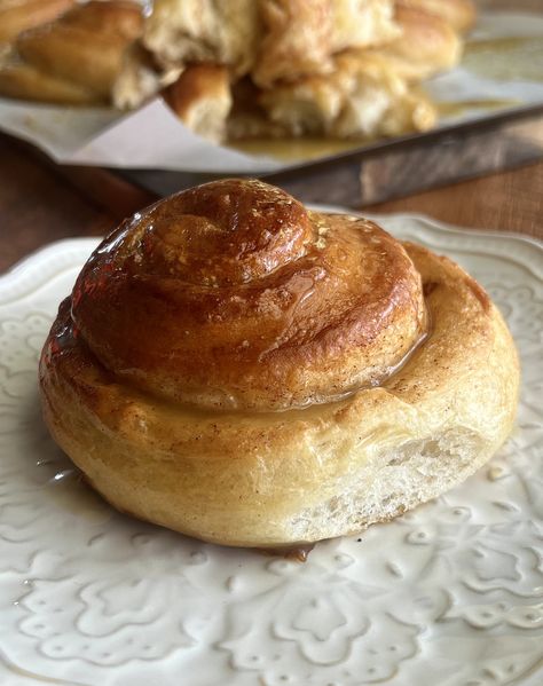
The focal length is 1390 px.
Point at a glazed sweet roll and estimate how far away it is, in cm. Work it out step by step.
Pixel: (274, 369)
Opposite edges: (44, 355), (514, 386)
Size in pixels = √((514 - 44)² + (386 - 355)²) = 471 px
Actual size ≈ 9.5 cm
Distance = focal length × actual size / size in pixels = 1390 × 9.5 / 471 = 28.0 cm
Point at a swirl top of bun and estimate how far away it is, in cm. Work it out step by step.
Pixel: (248, 300)
Opposite edges: (72, 297), (423, 307)
Size in pixels = √((423 - 72)² + (307 - 297)²) = 351 px
Actual size ≈ 7.1 cm
Distance = focal length × actual size / size in pixels = 1390 × 7.1 / 351 = 28.1 cm
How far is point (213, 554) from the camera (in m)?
0.28
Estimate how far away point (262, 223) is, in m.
0.28
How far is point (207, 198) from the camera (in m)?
0.29
